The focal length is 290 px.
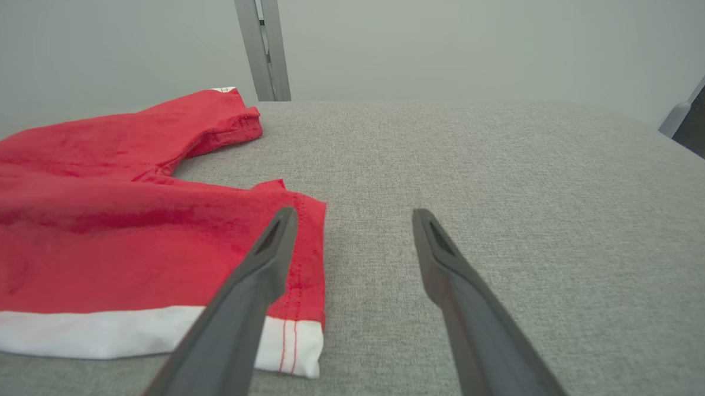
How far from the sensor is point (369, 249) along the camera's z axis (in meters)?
0.17

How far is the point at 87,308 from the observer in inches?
5.53

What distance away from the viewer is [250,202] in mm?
156

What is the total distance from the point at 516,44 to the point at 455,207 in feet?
1.83

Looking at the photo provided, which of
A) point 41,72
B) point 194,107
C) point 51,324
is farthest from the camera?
point 41,72

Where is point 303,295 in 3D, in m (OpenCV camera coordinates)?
(-0.024, 0.047, 0.141)

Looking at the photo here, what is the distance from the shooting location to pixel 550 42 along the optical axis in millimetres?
581

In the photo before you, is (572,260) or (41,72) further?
(41,72)

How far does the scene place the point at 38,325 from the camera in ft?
0.46

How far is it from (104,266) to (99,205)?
0.03 m

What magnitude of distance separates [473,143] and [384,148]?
0.271 feet

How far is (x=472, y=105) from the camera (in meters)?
0.35

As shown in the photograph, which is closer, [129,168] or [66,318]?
[66,318]

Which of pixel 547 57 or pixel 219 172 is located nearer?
pixel 219 172

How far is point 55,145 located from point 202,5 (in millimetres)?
471

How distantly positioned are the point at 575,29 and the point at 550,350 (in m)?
0.69

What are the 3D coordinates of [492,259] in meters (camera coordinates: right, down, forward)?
(0.082, 0.036, 0.173)

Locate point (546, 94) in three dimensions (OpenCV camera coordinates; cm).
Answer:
(43.5, -23.1, 65.1)

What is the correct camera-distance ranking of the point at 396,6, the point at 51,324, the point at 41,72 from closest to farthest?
the point at 51,324 → the point at 396,6 → the point at 41,72

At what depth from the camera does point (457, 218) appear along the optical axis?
0.641ft

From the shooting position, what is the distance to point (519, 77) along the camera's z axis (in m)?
0.63

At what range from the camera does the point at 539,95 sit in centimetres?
65.3

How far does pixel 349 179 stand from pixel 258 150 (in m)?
0.09
